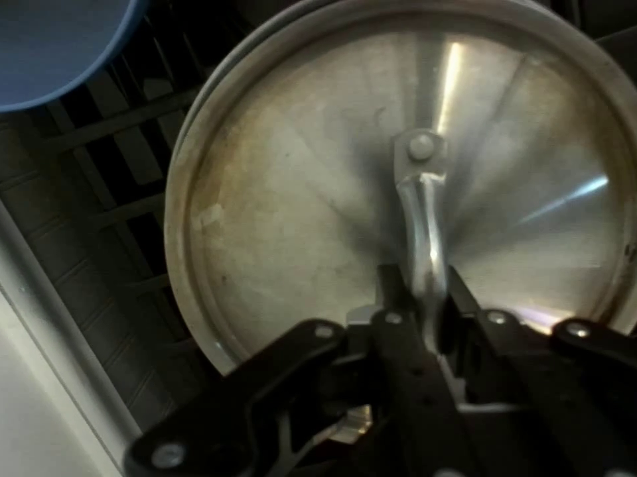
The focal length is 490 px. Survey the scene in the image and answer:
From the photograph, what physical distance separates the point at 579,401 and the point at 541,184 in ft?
0.335

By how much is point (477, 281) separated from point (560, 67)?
0.078 meters

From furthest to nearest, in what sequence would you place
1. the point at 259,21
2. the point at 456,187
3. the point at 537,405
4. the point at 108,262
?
1. the point at 108,262
2. the point at 259,21
3. the point at 456,187
4. the point at 537,405

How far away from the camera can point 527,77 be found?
16.2 centimetres

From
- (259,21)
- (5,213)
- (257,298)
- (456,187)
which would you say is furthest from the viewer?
(5,213)

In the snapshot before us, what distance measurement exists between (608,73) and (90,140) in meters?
0.267

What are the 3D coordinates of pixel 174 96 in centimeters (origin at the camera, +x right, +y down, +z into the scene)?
(-8.2, -8.1, 27.9)

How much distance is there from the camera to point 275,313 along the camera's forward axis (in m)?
0.194

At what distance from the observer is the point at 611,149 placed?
0.170m

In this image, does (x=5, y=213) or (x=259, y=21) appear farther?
(x=5, y=213)

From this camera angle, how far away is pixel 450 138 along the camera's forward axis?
16.6 centimetres

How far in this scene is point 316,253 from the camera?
0.185 meters

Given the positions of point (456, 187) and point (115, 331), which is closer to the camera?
point (456, 187)

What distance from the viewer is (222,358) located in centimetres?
19.5

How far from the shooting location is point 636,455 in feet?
0.240

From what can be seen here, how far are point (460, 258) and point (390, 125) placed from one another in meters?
0.054

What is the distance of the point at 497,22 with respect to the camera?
6.21 inches

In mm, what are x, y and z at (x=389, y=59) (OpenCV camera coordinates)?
(24, -61, 164)

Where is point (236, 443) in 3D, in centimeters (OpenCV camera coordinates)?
(-1.5, 3.7, 8.7)

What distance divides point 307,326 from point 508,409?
1.97 inches

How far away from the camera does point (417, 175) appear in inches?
6.30

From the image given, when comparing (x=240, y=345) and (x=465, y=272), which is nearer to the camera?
(x=465, y=272)

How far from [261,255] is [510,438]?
0.121 meters
